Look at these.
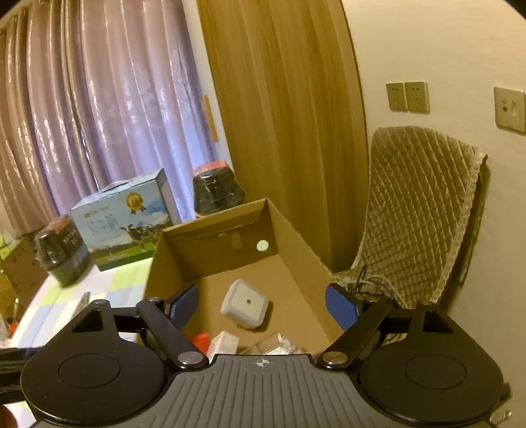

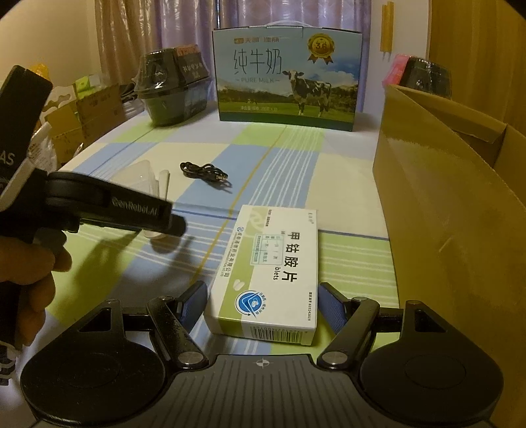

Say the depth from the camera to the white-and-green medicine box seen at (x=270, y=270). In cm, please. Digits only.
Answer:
14.9
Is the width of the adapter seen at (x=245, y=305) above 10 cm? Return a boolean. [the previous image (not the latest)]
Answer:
false
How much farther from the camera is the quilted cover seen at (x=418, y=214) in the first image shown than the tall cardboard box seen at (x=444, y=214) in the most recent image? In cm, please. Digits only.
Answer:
47.1
